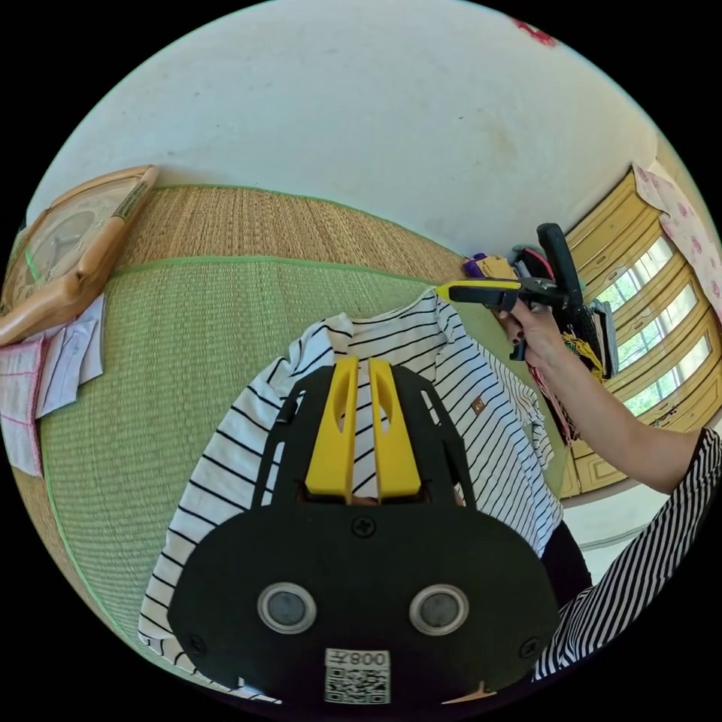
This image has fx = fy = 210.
Q1. Compare the depth of the spot at pixel (354, 206) and the spot at pixel (246, 385); which is closer to the camera?
A1. It looks like the spot at pixel (246, 385) is nearer.

Q2. Tell me the distance between the camera and the spot at pixel (208, 450). (Unit: cm)
A2. Looks like 14.4 cm.

Q3. If you measured straight from the spot at pixel (208, 450) to the spot at pixel (246, 385) with a ruler, what would you get in cm?
A3. Looks like 7.2 cm.

